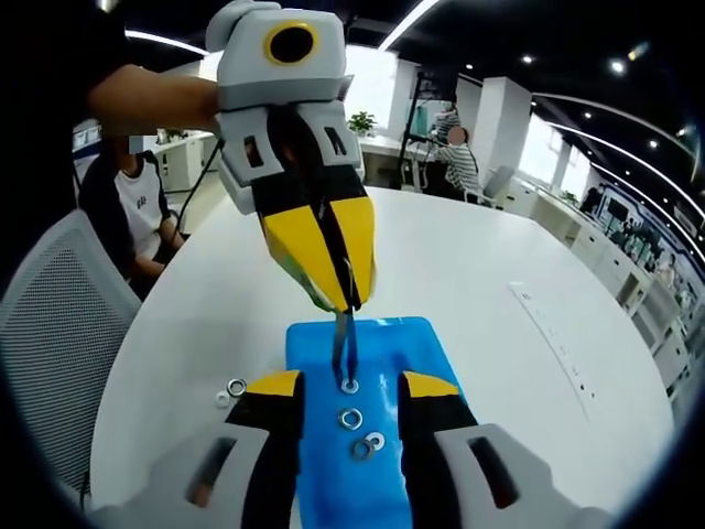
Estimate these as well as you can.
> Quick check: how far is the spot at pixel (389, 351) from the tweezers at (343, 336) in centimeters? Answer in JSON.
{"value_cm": 12.4}
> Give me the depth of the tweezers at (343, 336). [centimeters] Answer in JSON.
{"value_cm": 10.6}
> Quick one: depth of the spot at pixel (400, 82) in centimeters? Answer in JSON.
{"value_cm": 302.2}
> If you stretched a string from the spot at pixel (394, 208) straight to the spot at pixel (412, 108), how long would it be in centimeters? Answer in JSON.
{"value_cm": 143.7}
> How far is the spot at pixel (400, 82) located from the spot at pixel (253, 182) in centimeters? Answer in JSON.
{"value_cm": 442.7}
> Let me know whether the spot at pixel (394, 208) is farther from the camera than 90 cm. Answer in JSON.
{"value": false}
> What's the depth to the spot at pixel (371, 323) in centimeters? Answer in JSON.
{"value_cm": 19.1}
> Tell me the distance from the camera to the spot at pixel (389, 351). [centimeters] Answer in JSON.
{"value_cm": 21.3}
